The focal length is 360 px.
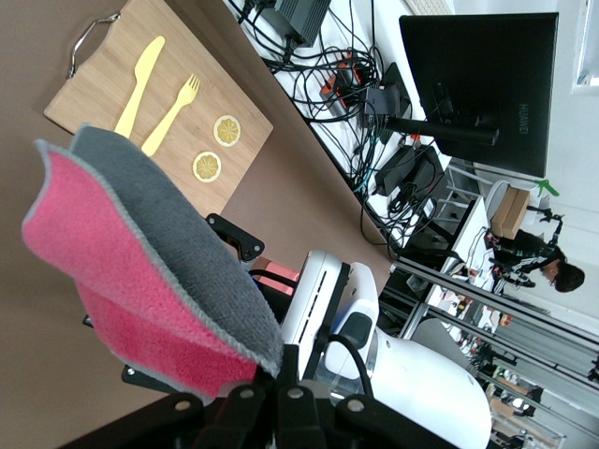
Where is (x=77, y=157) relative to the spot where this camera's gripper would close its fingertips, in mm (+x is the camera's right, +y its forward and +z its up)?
(-93, 1, 95)

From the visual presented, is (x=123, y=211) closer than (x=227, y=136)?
Yes

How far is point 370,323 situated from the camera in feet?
0.877

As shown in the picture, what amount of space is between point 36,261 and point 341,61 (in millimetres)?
736

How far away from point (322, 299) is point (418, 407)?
124mm

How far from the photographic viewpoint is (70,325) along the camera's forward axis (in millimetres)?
602

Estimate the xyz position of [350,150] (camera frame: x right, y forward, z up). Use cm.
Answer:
(13.4, 101.2, 21.9)

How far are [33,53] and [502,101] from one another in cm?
91.3

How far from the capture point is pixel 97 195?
158 millimetres

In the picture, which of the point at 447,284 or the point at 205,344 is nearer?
the point at 205,344

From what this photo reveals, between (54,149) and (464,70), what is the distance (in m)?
0.887

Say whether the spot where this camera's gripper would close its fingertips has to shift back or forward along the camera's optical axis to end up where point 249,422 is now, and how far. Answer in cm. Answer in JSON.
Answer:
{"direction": "back", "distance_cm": 6.5}

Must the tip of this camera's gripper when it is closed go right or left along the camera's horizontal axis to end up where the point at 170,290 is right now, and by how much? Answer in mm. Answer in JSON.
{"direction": "left", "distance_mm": 43}

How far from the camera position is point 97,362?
65.9cm

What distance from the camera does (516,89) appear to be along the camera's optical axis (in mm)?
800

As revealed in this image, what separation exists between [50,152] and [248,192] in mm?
631

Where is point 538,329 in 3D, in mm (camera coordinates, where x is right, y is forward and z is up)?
(796, 1212, -341)

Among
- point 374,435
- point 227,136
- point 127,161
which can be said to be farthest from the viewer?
point 227,136

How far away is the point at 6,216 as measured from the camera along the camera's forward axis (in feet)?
1.619

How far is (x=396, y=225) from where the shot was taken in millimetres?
1335

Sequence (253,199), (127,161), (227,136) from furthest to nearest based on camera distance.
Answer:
(253,199)
(227,136)
(127,161)

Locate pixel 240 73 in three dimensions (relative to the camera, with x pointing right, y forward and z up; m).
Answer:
(-0.118, 0.685, 0.294)

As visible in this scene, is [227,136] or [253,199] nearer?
[227,136]

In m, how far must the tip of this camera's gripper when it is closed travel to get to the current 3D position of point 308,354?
0.080

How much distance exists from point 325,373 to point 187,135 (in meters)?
0.517

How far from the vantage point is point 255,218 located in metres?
0.829

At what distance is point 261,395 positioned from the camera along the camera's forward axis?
117mm
